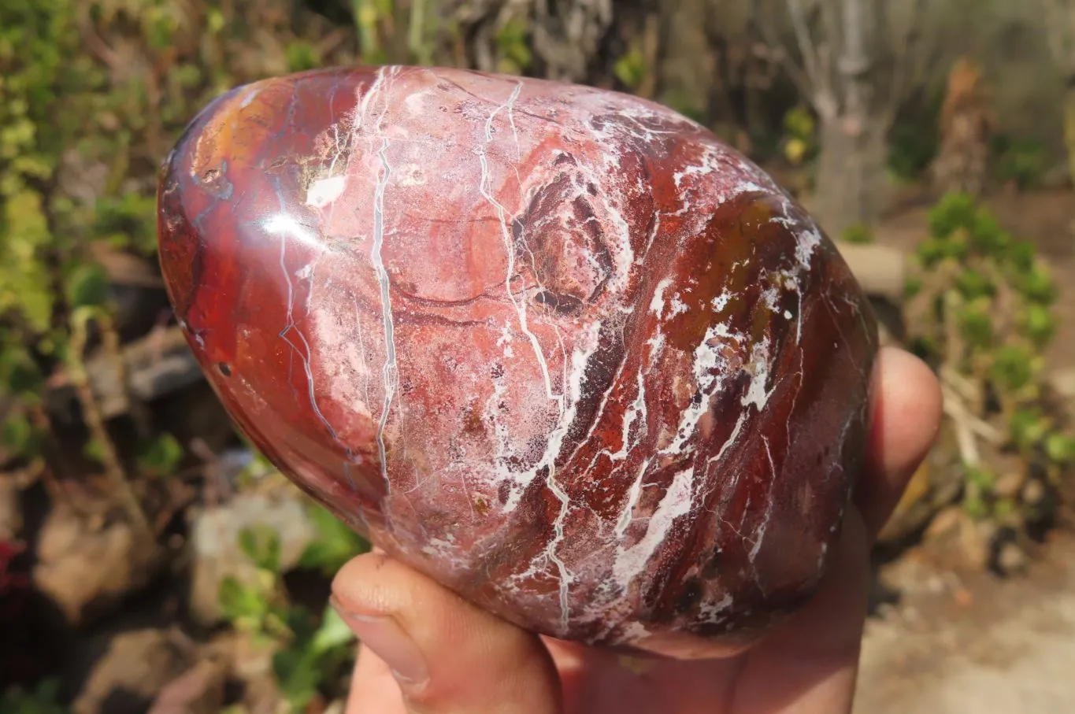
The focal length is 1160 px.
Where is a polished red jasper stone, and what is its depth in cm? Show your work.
Location: (530, 341)
Endpoints: (176, 147), (842, 513)
Size in pixels = √((842 - 176)² + (513 - 147)²) = 760 px
Actual size ≈ 11.0 cm
Depth = focal length × actual size / size in pixels = 1160 × 11.0 / 760 = 16.8 cm
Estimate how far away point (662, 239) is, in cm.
16.8
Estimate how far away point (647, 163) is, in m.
0.17
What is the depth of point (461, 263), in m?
0.17
